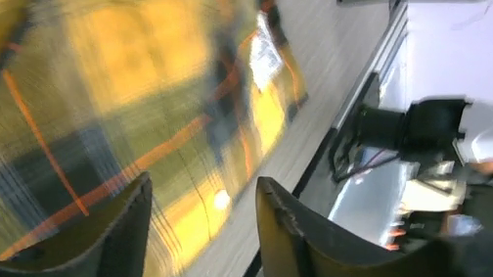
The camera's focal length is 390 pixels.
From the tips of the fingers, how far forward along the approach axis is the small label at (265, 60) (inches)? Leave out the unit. 5.9
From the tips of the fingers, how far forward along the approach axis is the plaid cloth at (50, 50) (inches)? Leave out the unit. 1.6
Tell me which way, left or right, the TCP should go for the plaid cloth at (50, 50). left
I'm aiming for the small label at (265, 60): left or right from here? right
